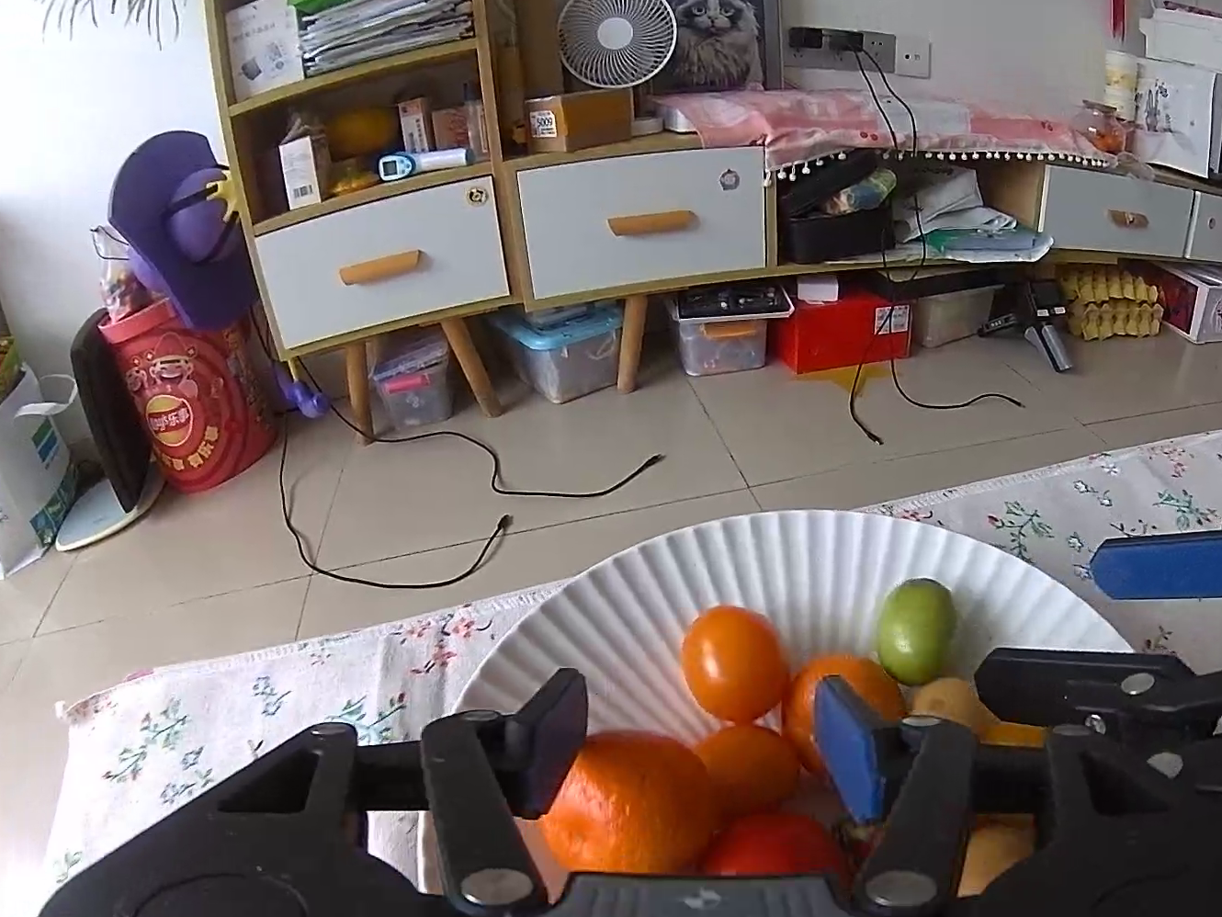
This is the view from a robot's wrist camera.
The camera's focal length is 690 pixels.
1. Compare the true physical dimensions of the orange tomato located at (733, 662) and the red bucket located at (193, 384). Which is smaller?
The orange tomato
2. For horizontal centring in the photo, must the white ribbed plate located at (815, 571) travel left or right?
Left
3. Moving the red bucket located at (193, 384) toward the orange tomato located at (733, 662): up or down, as seen in the picture?
Down
4. To be at the red bucket located at (193, 384), must the white ribbed plate located at (815, 571) go farther from the camera or closer to it?
Farther
5. Along the camera's depth axis, is the green fruit located at (912, 633) farther or closer than the red bucket located at (193, 384)?
Closer
6. Reply with right or left: which side of the red bucket located at (193, 384) is the green fruit located at (912, 633) on in the image?
Right
7. how far and which way, in camera directions (left/right, up/down, forward/back), is the orange tomato located at (733, 662) from the white ribbed plate located at (815, 571)?
0.029 metres left, then 0.023 metres down, then 0.040 metres back
8. Starting from the green fruit located at (912, 633), which way in the image do you go to reach the red bucket located at (193, 384): up or down?
Up
